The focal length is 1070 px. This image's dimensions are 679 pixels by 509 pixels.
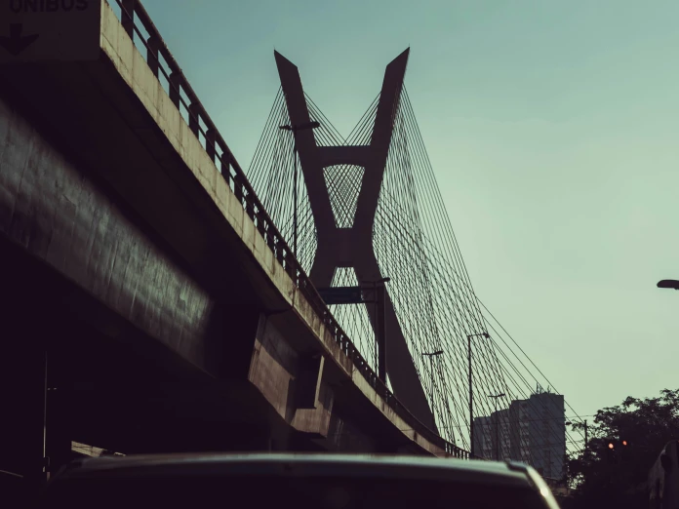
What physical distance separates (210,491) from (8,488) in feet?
83.3

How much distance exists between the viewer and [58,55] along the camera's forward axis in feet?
40.0

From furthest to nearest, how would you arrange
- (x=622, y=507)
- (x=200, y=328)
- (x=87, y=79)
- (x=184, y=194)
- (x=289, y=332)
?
(x=622, y=507) > (x=289, y=332) > (x=200, y=328) > (x=184, y=194) > (x=87, y=79)

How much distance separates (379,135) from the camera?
46.9 m

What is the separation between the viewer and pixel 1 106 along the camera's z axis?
1277cm

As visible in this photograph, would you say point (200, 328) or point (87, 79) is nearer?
point (87, 79)

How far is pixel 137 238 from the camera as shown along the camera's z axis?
1732 centimetres

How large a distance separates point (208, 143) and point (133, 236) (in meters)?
2.26

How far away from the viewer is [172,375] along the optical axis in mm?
23387

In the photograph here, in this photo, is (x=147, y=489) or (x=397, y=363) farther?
(x=397, y=363)

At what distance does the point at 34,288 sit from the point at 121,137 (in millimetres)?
2607

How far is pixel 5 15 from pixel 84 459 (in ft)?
30.8

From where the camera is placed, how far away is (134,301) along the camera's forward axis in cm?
1739

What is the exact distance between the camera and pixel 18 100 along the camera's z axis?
43.3 feet

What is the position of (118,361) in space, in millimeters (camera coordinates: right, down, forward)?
(-4714, 2279, 22906)

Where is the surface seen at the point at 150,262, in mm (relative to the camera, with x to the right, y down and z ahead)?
(-3180, 140, 18088)

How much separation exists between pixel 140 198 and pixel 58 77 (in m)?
3.79

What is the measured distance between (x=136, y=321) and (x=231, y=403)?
10145 millimetres

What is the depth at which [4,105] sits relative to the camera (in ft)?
42.1

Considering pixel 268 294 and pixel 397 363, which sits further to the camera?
pixel 397 363

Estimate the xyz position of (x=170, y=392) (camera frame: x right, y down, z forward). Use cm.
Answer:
(-406, 331, 2575)

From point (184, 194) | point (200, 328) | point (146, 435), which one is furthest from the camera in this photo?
point (146, 435)

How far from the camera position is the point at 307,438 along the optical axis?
3625 cm
